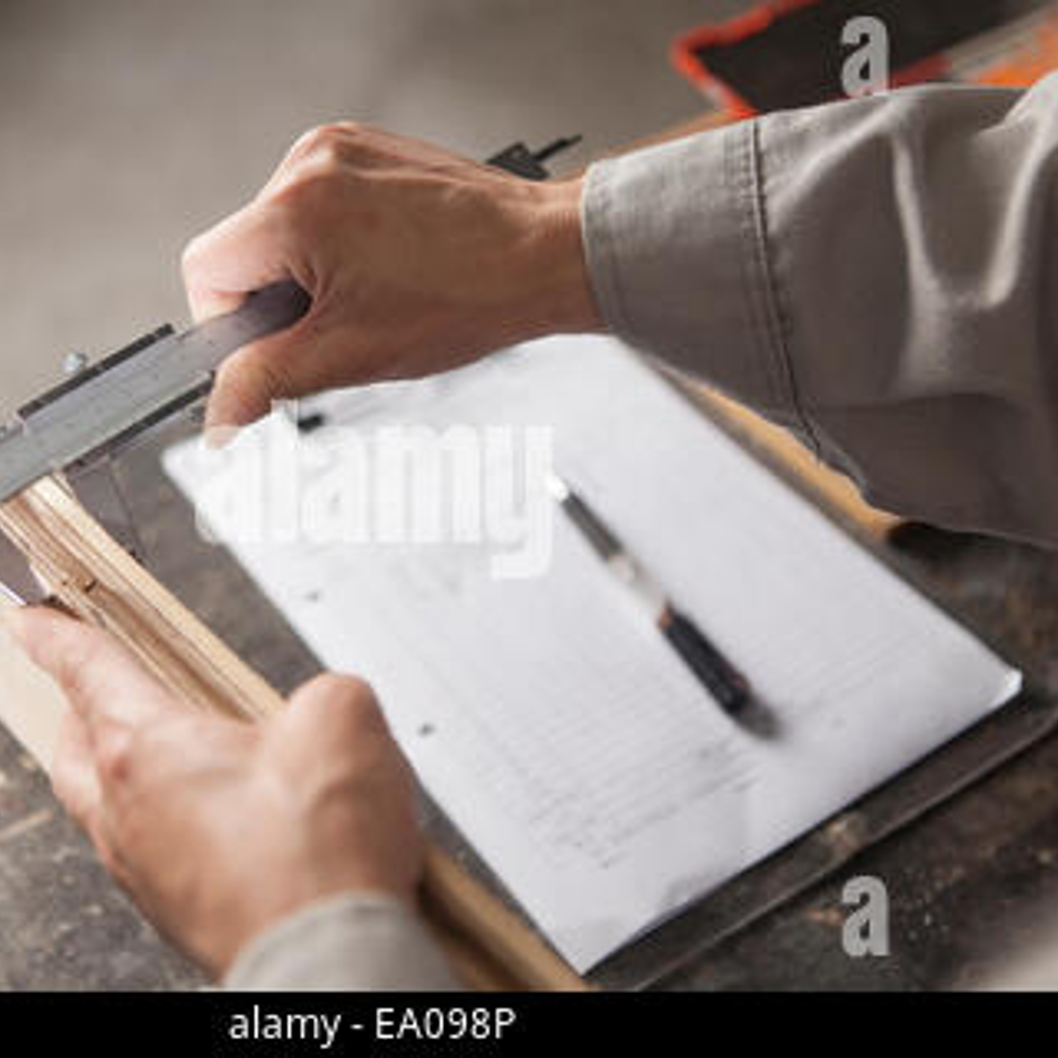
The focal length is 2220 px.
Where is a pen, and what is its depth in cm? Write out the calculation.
Pixel: (656, 603)
Edge pixels: (550, 477), (745, 705)
Apparent size = √((745 - 550)² + (705 - 477)²) = 300 px
Real size ≈ 10.7 cm
Distance from the camera = focal length · real size / apparent size = 2220 · 10.7 / 300 = 79.2 cm
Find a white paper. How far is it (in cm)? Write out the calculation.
Pixel: (603, 682)
Edge pixels: (166, 464), (907, 762)
Apparent size = √((907 - 166)² + (762 - 464)²) = 799 px
Real size ≈ 28.7 cm
Distance from the camera = focal length · real size / apparent size = 2220 · 28.7 / 799 = 79.7 cm
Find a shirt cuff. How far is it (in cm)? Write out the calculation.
Pixel: (692, 262)
Edge pixels: (646, 150), (768, 414)
Apparent size = √((768 - 646)² + (414 - 150)²) = 291 px
Real size ≈ 9.3 cm
Distance from the camera = focal length · real size / apparent size = 2220 · 9.3 / 291 = 70.9 cm
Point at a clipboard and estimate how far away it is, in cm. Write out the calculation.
Pixel: (692, 877)
Edge pixels: (176, 454), (924, 811)
Apparent size = √((924 - 176)² + (811 - 454)²) = 829 px
Real size ≈ 28.1 cm
Distance from the camera = focal length · real size / apparent size = 2220 · 28.1 / 829 = 75.2 cm
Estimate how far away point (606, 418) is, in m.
0.893
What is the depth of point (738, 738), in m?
0.775
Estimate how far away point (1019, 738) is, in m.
0.764
